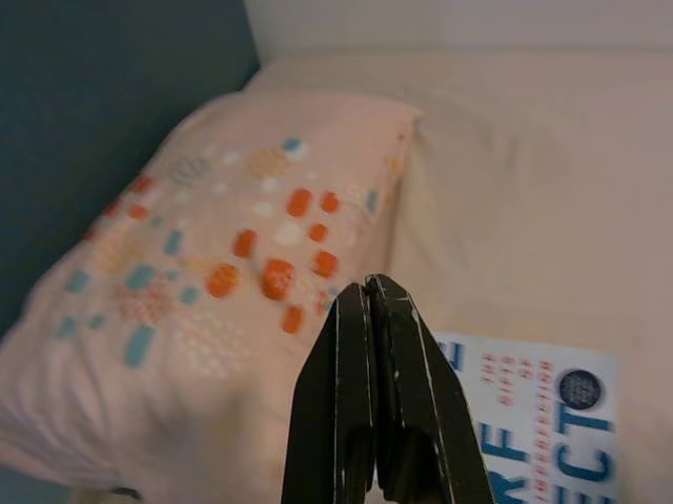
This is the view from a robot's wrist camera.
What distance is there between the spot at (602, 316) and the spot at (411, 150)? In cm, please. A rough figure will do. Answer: 37
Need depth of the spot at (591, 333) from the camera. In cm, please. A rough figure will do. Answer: 45
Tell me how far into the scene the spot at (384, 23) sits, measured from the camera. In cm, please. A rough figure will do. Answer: 88
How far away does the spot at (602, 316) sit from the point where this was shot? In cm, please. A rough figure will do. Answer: 46
